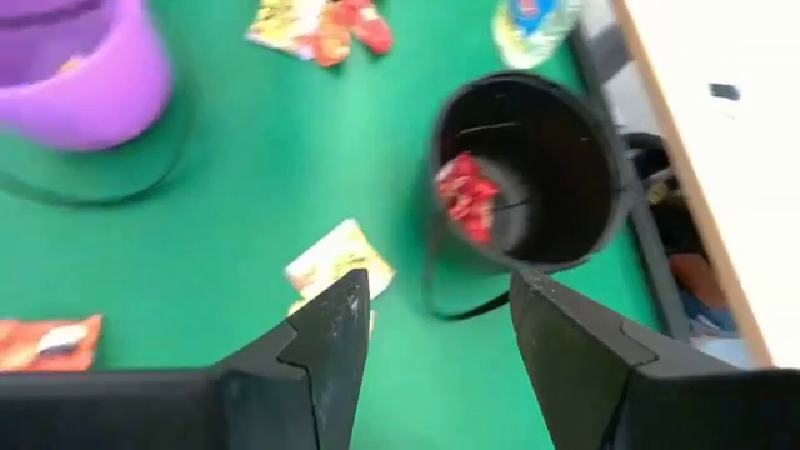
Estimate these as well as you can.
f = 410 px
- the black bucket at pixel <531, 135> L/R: right
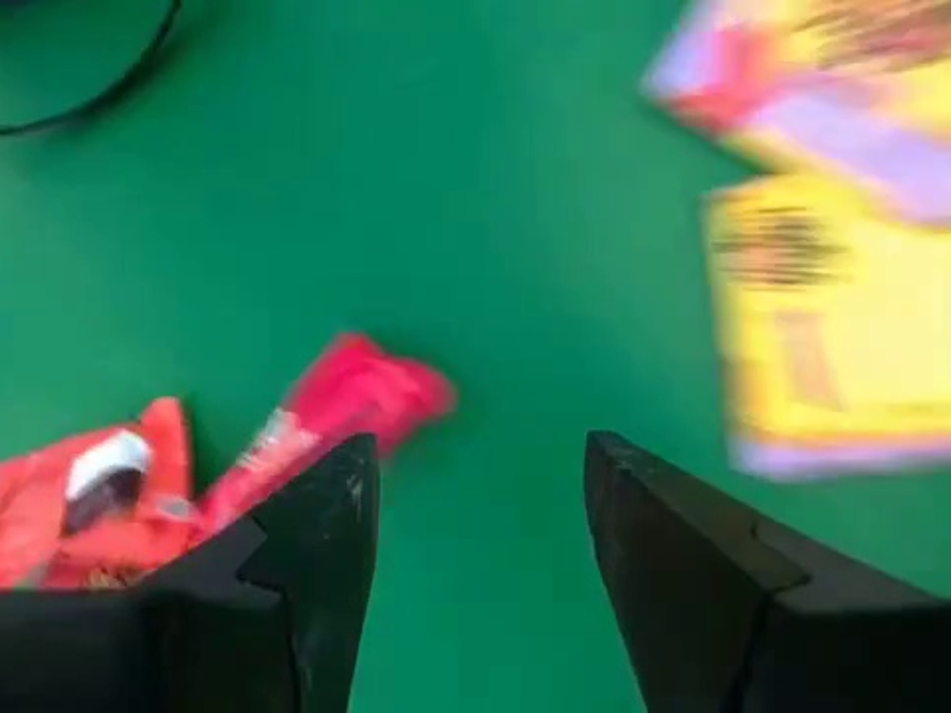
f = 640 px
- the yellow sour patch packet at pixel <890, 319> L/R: right
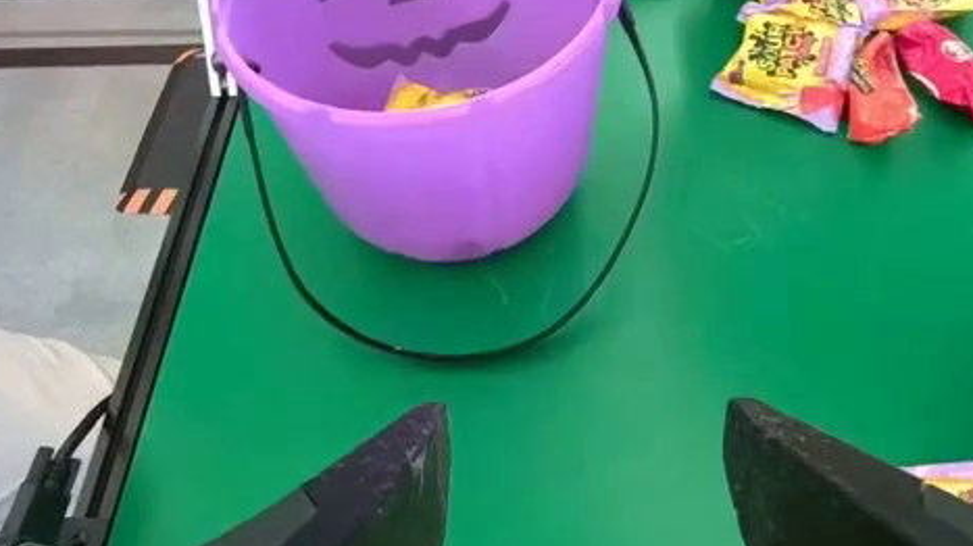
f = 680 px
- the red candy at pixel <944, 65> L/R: right
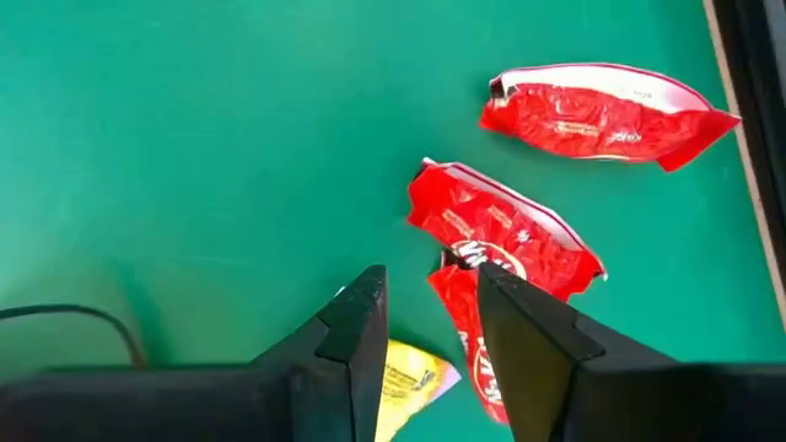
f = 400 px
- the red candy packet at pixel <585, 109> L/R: right
